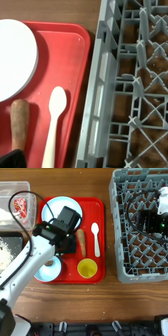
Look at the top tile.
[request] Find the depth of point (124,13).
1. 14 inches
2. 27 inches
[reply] 1
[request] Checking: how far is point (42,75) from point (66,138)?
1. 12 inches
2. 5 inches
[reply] 2
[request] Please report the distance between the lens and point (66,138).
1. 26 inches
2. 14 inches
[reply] 2
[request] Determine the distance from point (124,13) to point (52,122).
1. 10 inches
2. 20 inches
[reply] 1
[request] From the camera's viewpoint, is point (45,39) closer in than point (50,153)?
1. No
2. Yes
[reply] 1
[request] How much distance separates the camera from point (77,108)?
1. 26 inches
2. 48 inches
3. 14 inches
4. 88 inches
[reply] 3
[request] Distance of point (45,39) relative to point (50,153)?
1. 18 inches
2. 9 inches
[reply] 2
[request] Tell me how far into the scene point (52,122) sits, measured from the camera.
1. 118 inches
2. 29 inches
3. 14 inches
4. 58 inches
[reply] 3
